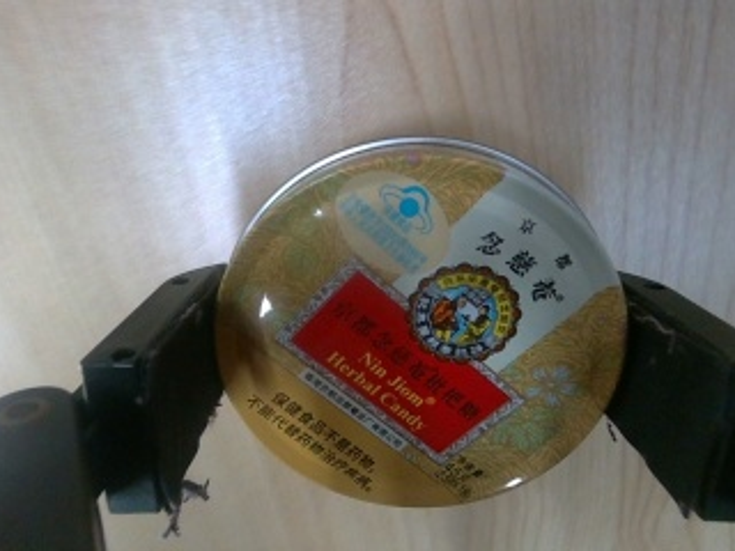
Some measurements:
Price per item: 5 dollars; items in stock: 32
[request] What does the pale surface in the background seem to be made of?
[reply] It seems to be made of light-colored wood or a wood-look laminate.
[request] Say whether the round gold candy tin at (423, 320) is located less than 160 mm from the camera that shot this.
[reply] Yes.
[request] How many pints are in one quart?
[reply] Two pints
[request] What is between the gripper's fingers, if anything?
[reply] A round tin of herbal candy
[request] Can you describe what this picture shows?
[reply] A round, shiny gold tin with a red label sits between two black gripper fingers above a pale wood-grain surface.
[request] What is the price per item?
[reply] The price per item is 5 dollars.
